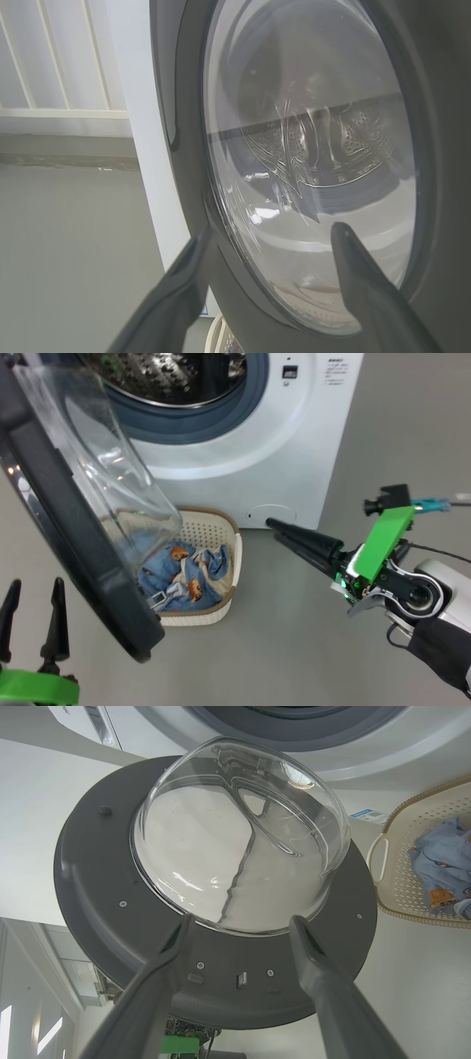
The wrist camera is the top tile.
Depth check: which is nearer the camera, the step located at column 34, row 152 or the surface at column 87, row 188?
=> surface at column 87, row 188
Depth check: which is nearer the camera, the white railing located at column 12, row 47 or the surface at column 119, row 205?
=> surface at column 119, row 205
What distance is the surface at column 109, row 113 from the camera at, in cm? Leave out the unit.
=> 138.9
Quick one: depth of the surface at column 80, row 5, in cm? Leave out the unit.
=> 119.9
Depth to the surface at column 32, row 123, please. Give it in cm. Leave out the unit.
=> 154.6
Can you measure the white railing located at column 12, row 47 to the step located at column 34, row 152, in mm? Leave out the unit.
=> 433
